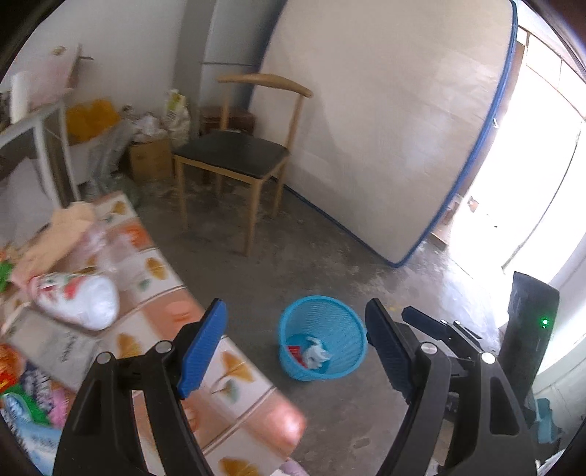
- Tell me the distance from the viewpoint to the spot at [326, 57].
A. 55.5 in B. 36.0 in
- B
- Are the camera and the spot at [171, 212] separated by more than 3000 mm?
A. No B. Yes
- A
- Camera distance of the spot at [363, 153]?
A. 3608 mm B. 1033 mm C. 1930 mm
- B
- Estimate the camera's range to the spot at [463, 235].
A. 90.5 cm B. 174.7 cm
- B
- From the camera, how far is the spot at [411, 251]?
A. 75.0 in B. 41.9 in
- B
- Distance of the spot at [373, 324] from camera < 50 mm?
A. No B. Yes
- A
